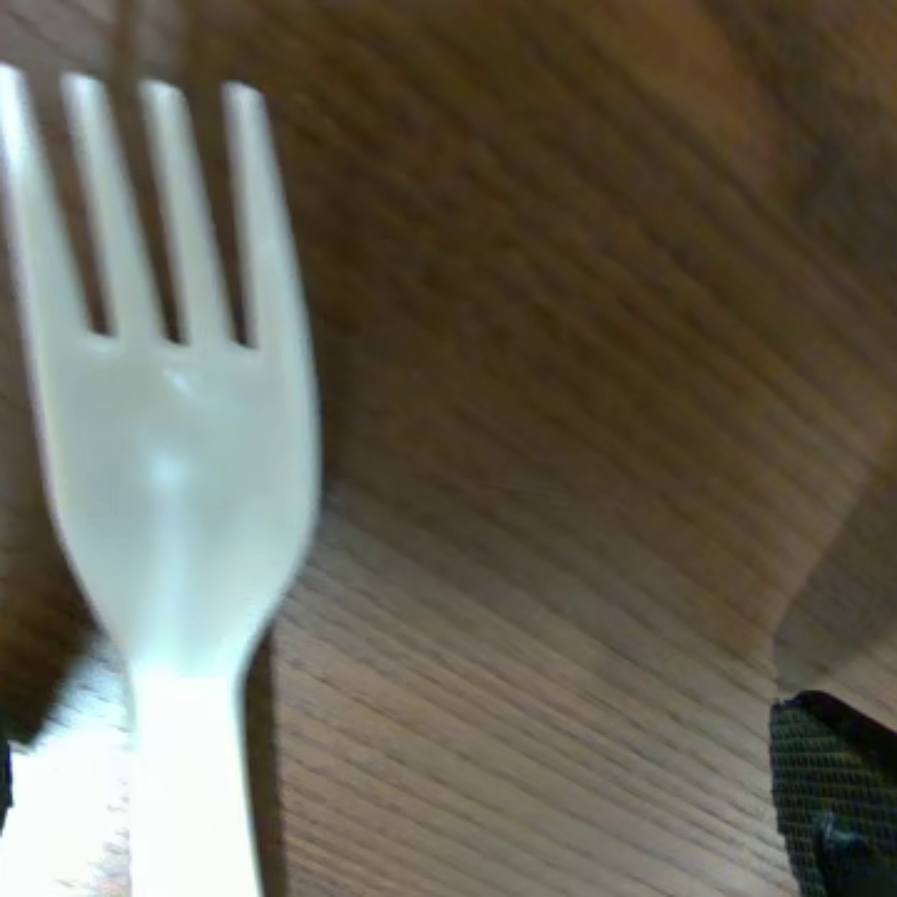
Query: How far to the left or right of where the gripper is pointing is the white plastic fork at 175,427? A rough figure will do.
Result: That's 1in to the left.
